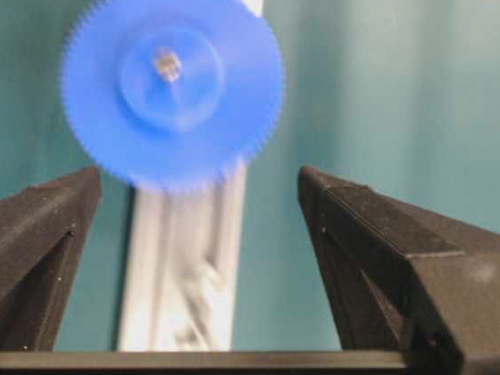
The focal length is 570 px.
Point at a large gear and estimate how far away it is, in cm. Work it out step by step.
Position in the image: (174, 73)
Edges: (66, 49), (275, 123)
Size in pixels = sqrt((275 - 66)**2 + (123 - 49)**2) = 222 px
Physical size ~ 11.5 cm
Distance from the camera = focal length * physical size / size in pixels = 570 * 11.5 / 222 = 29.5 cm
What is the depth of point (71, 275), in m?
0.144
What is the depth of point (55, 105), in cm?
34.6
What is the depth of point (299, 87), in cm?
34.6
